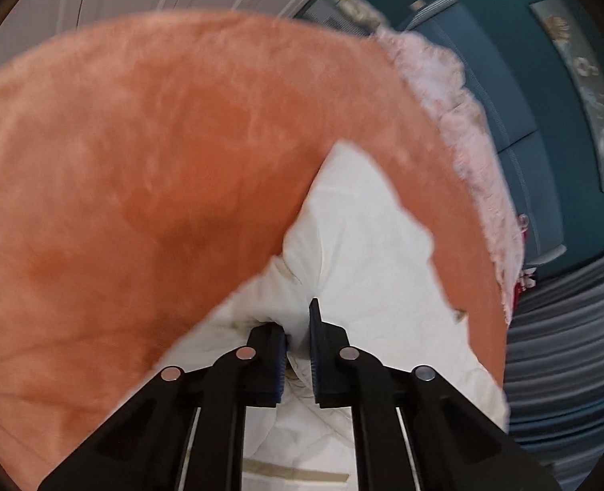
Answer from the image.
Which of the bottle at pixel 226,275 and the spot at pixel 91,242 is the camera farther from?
not visible
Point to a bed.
138,182
